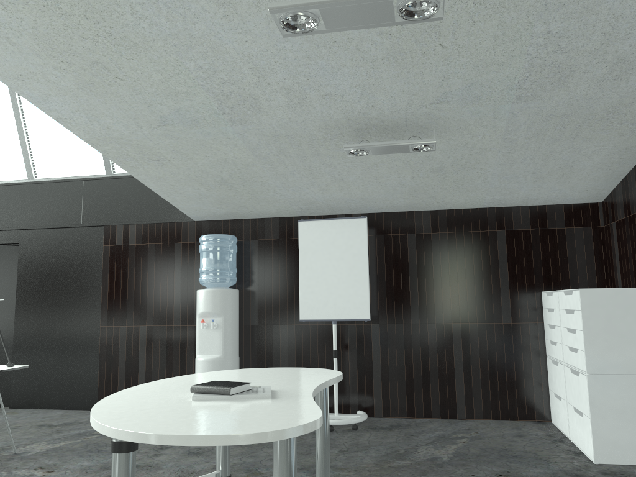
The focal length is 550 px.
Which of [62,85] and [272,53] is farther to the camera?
[62,85]

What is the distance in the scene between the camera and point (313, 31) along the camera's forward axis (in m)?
2.10

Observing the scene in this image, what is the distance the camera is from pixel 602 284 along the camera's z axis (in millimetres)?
5028

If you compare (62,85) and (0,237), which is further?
(0,237)

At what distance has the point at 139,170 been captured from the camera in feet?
14.9

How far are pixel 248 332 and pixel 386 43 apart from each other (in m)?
3.55

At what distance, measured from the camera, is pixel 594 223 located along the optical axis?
5.11 metres

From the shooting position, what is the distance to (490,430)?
186 inches

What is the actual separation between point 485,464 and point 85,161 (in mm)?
5111

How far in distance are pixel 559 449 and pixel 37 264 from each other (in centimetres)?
553

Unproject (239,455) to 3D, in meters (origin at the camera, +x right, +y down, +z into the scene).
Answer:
(-0.58, 1.60, 4.07)

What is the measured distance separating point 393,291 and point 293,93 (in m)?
2.63

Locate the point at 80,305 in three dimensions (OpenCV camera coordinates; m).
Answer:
(-2.60, 0.73, 6.03)

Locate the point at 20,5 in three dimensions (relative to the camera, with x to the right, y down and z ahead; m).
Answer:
(-1.41, -1.11, 2.61)

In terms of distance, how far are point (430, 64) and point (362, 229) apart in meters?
2.25

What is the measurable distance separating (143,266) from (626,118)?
183 inches

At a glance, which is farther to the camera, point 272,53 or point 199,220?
point 199,220

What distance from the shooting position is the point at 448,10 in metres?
2.61

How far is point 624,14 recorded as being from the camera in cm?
262

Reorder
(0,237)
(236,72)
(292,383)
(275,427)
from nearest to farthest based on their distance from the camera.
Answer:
(275,427) → (292,383) → (236,72) → (0,237)

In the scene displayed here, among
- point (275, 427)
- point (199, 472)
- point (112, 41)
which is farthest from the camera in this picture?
point (199, 472)

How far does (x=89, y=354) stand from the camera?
19.5 ft

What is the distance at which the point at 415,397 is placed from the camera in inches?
207
